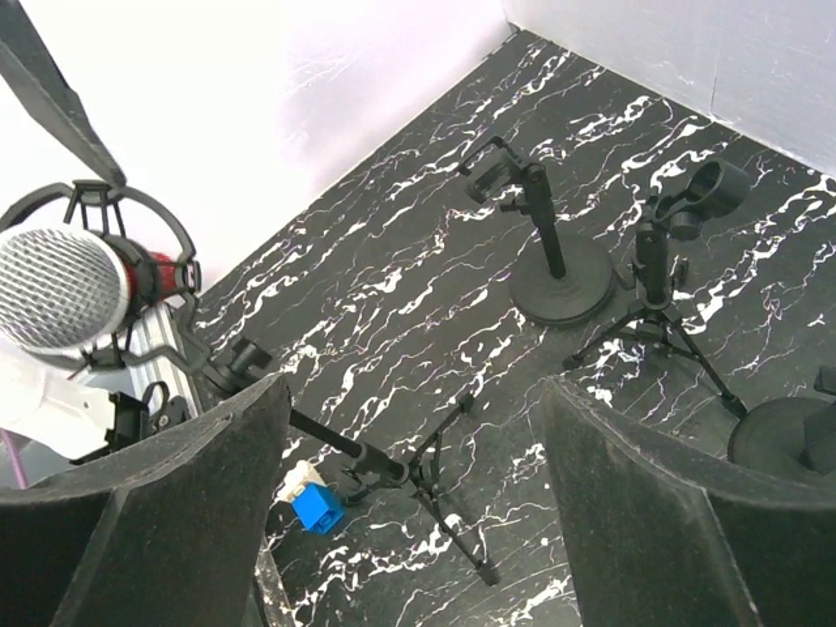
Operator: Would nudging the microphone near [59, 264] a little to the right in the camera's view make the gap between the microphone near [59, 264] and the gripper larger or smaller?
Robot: Smaller
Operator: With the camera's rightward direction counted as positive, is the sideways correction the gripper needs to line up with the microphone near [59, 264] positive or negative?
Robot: Negative
